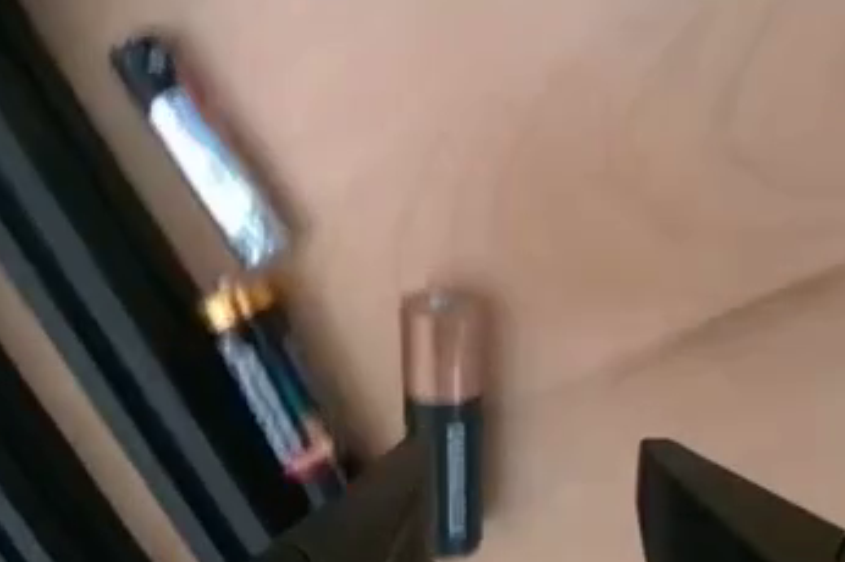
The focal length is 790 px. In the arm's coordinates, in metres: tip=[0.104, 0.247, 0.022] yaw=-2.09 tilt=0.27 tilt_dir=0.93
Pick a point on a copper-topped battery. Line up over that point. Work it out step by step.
Copper-topped battery: at (440, 313)
Going straight down, the gripper lands at: (577, 397)
Offset right in the picture ≈ -0.022 m
Offset up in the picture ≈ 0.017 m
Picture right, in the arm's axes = (cos(yaw), sin(yaw)) = (cos(-2.09), sin(-2.09)) = (-0.496, -0.868)
Picture up, in the arm's axes = (-sin(yaw), cos(yaw)) = (0.868, -0.496)
Move = offset right * picture right + offset up * picture up = -0.022 * (-0.496, -0.868) + 0.017 * (0.868, -0.496) = (0.026, 0.011) m
New position = tip + move = (0.104, 0.247) + (0.026, 0.011) = (0.130, 0.258) m
Length of the move = sqrt(0.026^2 + 0.011^2) = 0.028 m
Already lined up (within 0.02 m)? 0.028 >= 0.02, so no
